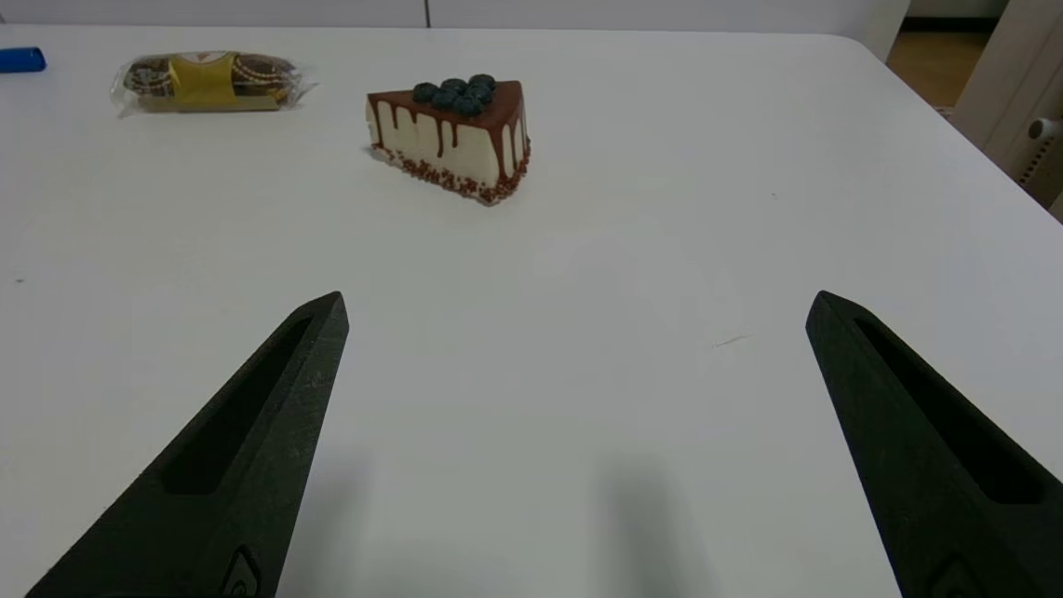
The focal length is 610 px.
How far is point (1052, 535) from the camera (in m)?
0.072
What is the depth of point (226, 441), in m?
0.090
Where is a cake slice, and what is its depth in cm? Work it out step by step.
Location: (450, 127)
Endpoints: (441, 84), (456, 191)
Size in pixels = √((456 − 441)² + (191 − 84)²) = 108 px
Actual size ≈ 5.7 cm
Depth = focal length × actual size ÷ size in pixels = 610 × 5.7 ÷ 108 = 32.2 cm
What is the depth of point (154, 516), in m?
0.073
